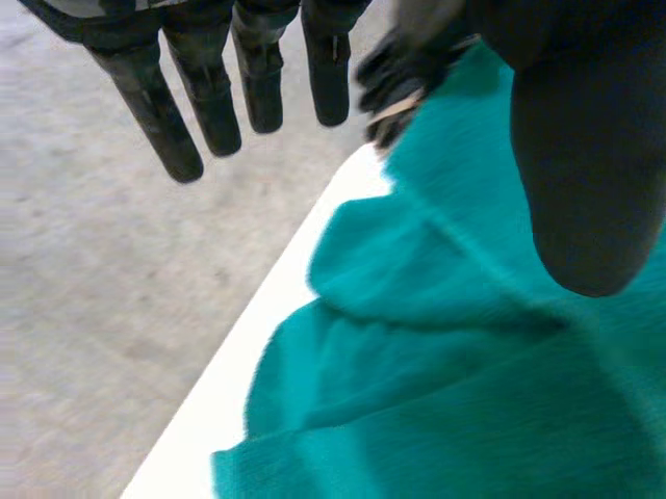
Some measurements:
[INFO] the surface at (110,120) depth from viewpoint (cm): 70.9
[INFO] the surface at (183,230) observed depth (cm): 73.4
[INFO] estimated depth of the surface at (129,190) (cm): 69.9
